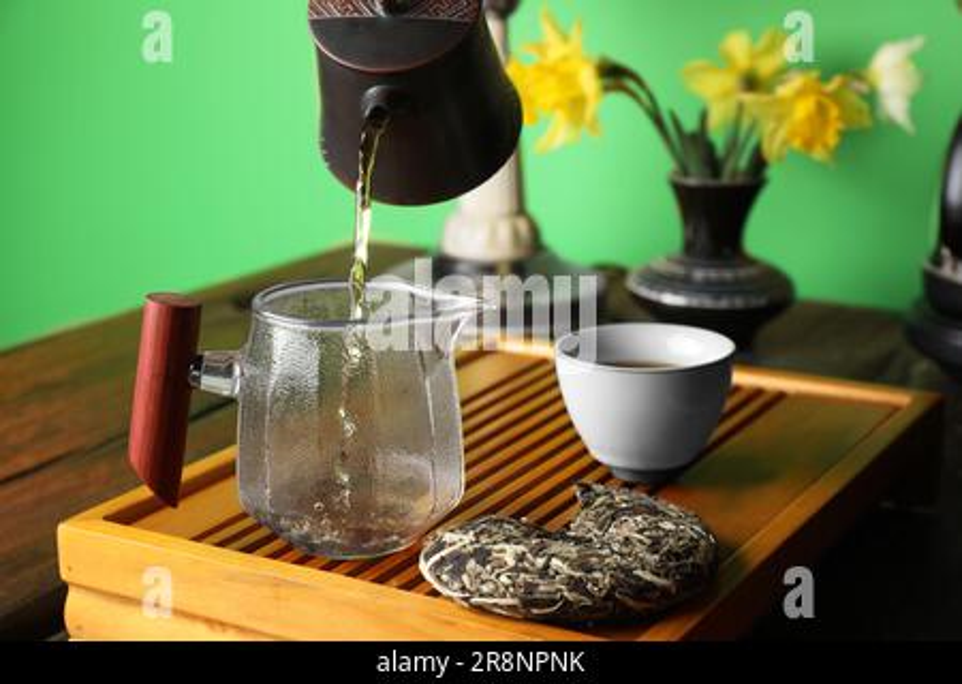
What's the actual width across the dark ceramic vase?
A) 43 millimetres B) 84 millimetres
B
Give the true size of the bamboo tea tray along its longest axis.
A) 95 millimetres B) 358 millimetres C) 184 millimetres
B
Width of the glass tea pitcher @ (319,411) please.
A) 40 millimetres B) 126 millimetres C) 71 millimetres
B
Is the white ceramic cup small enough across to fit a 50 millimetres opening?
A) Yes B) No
B
